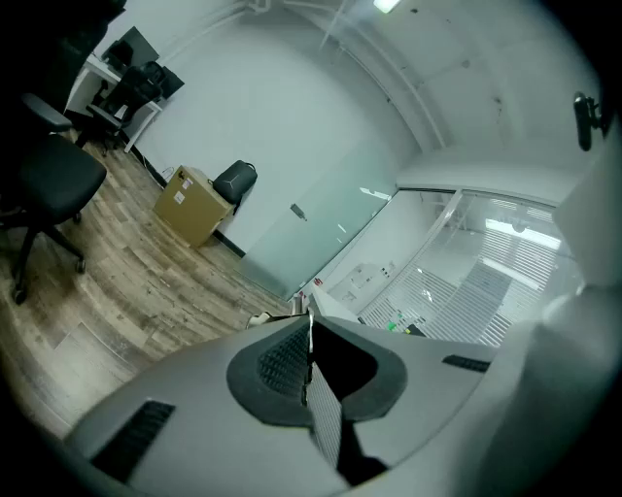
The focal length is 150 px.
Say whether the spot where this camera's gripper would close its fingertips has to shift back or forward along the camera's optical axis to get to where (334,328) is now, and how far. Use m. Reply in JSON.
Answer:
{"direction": "back", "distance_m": 0.029}

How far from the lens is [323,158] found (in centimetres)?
174.0

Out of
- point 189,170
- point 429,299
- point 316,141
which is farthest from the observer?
point 316,141

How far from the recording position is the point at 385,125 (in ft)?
5.682

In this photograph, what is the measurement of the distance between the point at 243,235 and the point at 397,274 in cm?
180.5

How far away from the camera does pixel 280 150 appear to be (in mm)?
1582

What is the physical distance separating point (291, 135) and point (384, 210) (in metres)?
1.833

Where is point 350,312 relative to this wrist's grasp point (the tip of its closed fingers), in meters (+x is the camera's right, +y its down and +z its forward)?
(0.276, 0.419, 0.848)

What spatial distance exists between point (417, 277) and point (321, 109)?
218.8cm

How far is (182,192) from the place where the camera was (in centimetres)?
110.5

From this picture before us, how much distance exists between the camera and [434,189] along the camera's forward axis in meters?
1.376

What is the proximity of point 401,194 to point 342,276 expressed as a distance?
1.824 meters

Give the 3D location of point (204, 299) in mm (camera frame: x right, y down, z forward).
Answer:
(-824, 427, 966)

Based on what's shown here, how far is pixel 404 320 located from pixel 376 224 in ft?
5.869

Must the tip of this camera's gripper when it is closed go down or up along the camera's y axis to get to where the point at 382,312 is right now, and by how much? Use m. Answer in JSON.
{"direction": "down", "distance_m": 0.465}

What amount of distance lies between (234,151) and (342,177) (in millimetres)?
1312

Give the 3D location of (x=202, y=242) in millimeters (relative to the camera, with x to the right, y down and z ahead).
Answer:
(-1117, -31, 1332)

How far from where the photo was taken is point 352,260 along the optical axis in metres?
2.433

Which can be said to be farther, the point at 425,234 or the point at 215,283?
the point at 425,234

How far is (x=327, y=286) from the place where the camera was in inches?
97.34

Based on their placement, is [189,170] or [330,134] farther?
[330,134]

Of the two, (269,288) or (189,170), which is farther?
(269,288)

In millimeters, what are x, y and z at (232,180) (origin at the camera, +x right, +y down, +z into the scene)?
(-833, -706, 1405)

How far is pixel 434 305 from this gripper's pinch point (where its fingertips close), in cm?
112.8

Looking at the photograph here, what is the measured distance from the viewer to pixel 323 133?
1.615m

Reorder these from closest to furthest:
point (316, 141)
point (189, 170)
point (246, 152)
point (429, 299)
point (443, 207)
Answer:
point (429, 299) < point (189, 170) < point (246, 152) < point (316, 141) < point (443, 207)

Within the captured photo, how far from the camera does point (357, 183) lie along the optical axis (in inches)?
66.76
